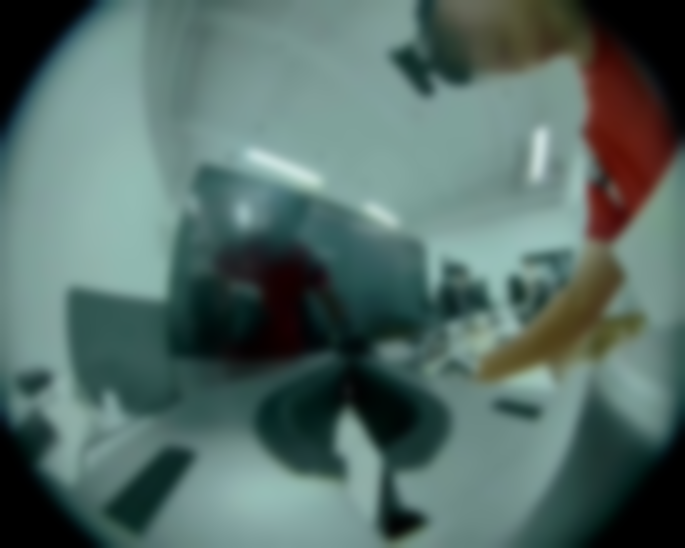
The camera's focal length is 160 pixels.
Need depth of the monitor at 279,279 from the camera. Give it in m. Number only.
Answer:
0.25
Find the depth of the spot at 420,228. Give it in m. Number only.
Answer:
3.94
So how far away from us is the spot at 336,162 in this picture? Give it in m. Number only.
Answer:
2.57
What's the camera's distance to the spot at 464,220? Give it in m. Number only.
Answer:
3.16
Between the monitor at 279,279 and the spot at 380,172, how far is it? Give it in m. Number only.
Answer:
3.35
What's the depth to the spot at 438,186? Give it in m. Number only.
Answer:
3.00
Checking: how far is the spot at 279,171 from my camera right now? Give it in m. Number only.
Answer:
2.64
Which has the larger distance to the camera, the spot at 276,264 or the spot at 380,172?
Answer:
spot at 380,172
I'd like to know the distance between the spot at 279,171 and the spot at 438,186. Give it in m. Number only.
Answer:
3.29
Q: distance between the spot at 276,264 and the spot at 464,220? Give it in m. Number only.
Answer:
4.32
